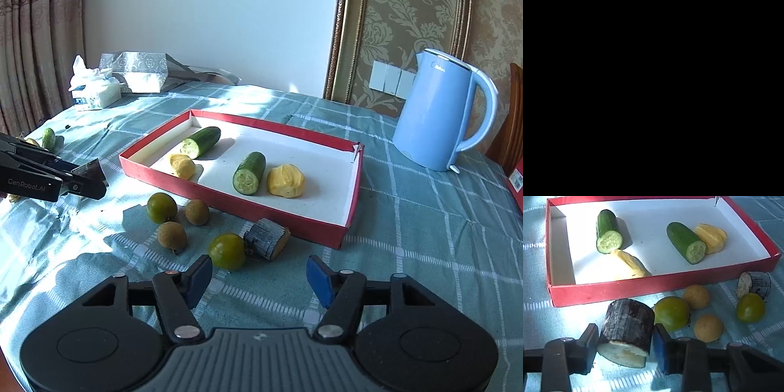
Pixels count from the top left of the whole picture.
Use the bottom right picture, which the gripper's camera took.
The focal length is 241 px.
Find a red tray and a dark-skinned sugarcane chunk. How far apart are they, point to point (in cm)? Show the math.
Red tray: pixel (650, 288), depth ≈ 25.9 cm
Dark-skinned sugarcane chunk: pixel (628, 330), depth ≈ 13.6 cm
Offset in the image plane ≈ 2.9 cm
Depth offset = 25.9 - 13.6 = 12.3 cm
Straight-line distance = √(offset in the image plane² + depth offset²) = √(2.9² + 12.3²) = 12.6 cm
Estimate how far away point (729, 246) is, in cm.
34.8
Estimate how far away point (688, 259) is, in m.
0.30
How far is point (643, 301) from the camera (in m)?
0.26
